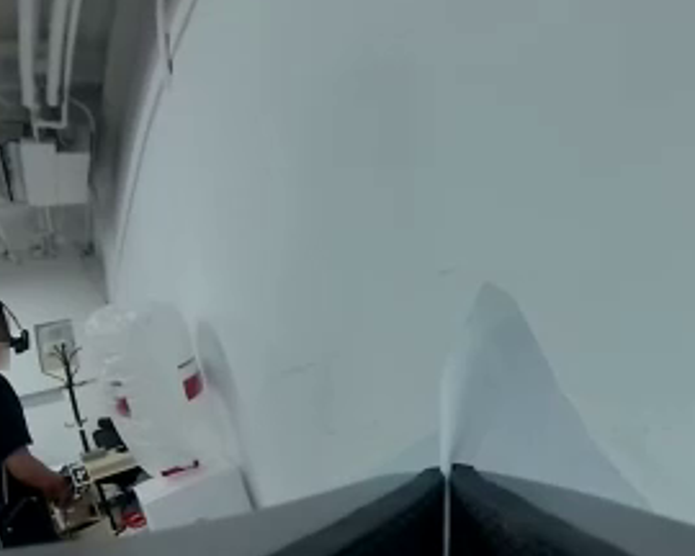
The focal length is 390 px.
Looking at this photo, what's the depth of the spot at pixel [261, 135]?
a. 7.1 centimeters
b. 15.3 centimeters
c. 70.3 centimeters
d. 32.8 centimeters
c
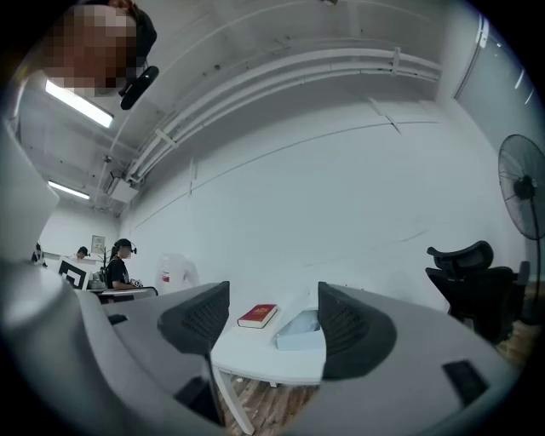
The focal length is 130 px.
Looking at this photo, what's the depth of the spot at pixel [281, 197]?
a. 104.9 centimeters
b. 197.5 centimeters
a
